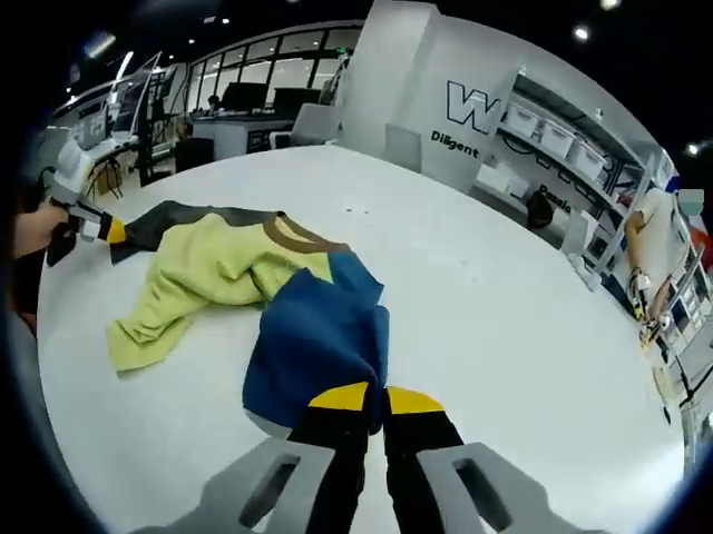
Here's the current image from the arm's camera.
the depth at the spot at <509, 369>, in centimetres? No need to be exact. Approx. 23cm.
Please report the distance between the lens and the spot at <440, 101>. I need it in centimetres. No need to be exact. Approx. 188cm.
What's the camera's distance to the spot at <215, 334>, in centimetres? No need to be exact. Approx. 18cm.
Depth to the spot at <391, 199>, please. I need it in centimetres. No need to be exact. Approx. 54cm.
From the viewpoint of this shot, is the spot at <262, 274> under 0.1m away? No.
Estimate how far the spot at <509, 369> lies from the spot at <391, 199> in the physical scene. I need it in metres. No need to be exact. Approx. 0.45m.
